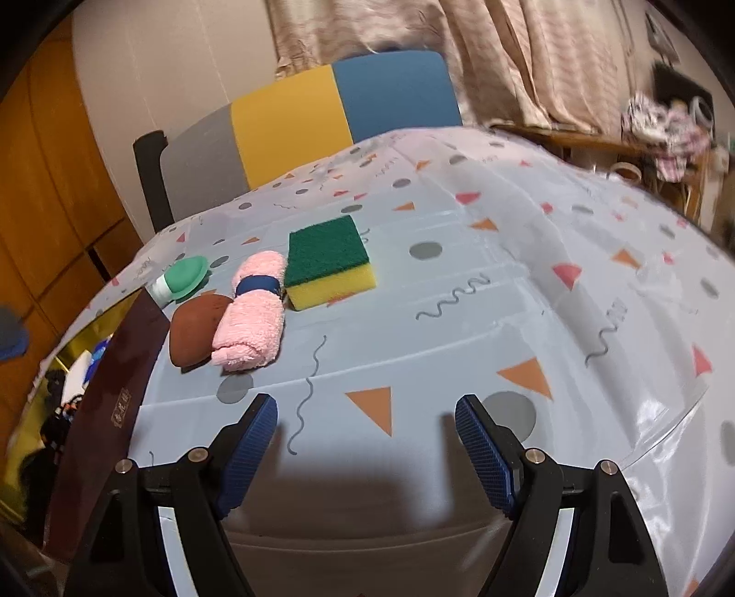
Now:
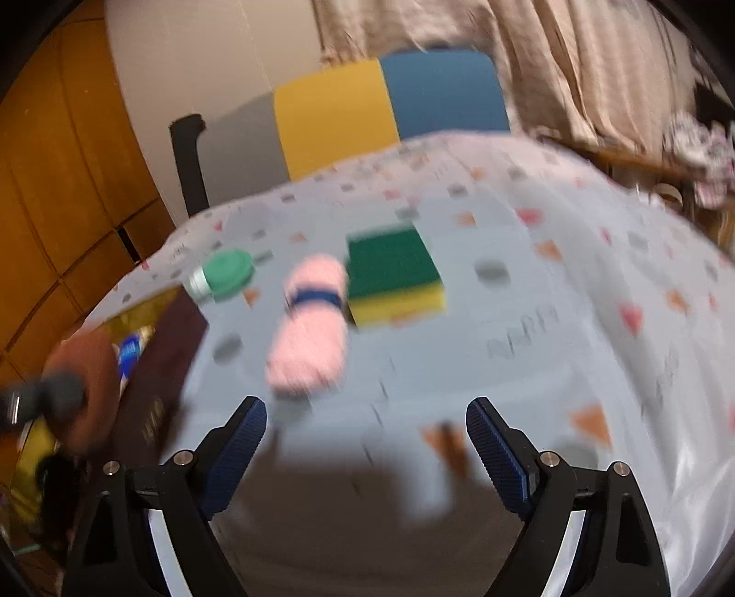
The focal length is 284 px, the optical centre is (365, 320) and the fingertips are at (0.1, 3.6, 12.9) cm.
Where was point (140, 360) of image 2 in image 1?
[105, 356]
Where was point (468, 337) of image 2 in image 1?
[398, 309]
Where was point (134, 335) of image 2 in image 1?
[104, 340]
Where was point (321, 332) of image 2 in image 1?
[257, 314]
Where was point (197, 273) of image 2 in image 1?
[159, 279]
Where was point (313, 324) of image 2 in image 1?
[251, 308]
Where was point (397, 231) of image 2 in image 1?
[334, 222]
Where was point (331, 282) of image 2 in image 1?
[272, 274]
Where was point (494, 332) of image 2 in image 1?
[423, 301]
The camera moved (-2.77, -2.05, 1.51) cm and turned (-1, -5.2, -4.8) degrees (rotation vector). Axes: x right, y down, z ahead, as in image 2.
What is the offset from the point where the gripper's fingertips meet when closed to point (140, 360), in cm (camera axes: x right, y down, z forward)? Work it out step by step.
Same point in image 1: (105, 356)
Lens distortion: too large to triangulate
Depth ≈ 15.3 cm
Right of the camera ≈ -16.1 cm
Down from the camera ≈ 2.9 cm
Offset = (right, down, depth) − fingertips = (-16.1, 2.9, 15.3) − (0.1, 3.6, 12.9) = (-16.2, -0.7, 2.4) cm
Would the fingertips close on that exact spot? no
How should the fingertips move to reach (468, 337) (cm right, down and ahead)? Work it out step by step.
Same point in image 1: (398, 309)
Lens distortion: too large to triangulate
Depth ≈ 18.3 cm
Right of the camera ≈ 7.0 cm
Down from the camera ≈ 1.2 cm
Offset = (right, down, depth) − fingertips = (7.0, 1.2, 18.3) − (0.1, 3.6, 12.9) = (6.9, -2.4, 5.4) cm
Would the fingertips close on that exact spot? no
